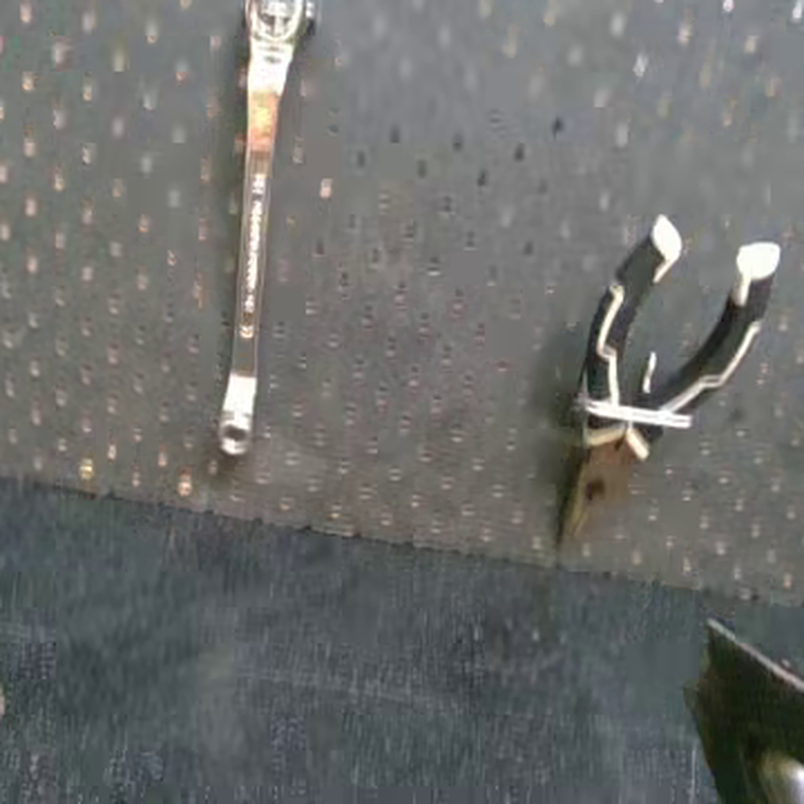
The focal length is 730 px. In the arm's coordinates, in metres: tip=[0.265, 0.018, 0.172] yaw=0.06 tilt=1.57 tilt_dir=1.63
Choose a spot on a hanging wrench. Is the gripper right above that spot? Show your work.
Hanging wrench: pixel (255, 224)
Going straight down, the gripper lands: below the image
Gap right in the image ≈ -0.046 m
Gap up in the image ≈ 0.232 m
Image right, in the arm's axes = (cos(yaw), sin(yaw)) = (cos(0.06), sin(0.06)) = (0.998, 0.060)
Image up, in the arm's axes = (-sin(yaw), cos(yaw)) = (-0.060, 0.998)
Move = gap right · image right + gap up · image up = -0.046 · (0.998, 0.060) + 0.232 · (-0.060, 0.998) = (-0.060, 0.229) m
New position = tip + move = (0.265, 0.018) + (-0.060, 0.229) = (0.205, 0.247) m
Distance to move = √((-0.060)² + 0.229²) = 0.237 m
Lined up (within 0.02 m)? 0.237 ≥ 0.02, so no
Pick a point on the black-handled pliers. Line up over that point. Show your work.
Black-handled pliers: pixel (711, 358)
Going straight down, the gripper lands: below the image
Gap right in the image ≈ 0.140 m
Gap up in the image ≈ 0.199 m
Image right, in the arm's axes = (cos(yaw), sin(yaw)) = (cos(0.06), sin(0.06)) = (0.998, 0.060)
Image up, in the arm's axes = (-sin(yaw), cos(yaw)) = (-0.060, 0.998)
Move = gap right · image right + gap up · image up = 0.140 · (0.998, 0.060) + 0.199 · (-0.060, 0.998) = (0.128, 0.207) m
New position = tip + move = (0.265, 0.018) + (0.128, 0.207) = (0.393, 0.225) m
Distance to move = √(0.128² + 0.207²) = 0.243 m
Lined up before the move (within 0.02 m)? 0.243 ≥ 0.02, so no
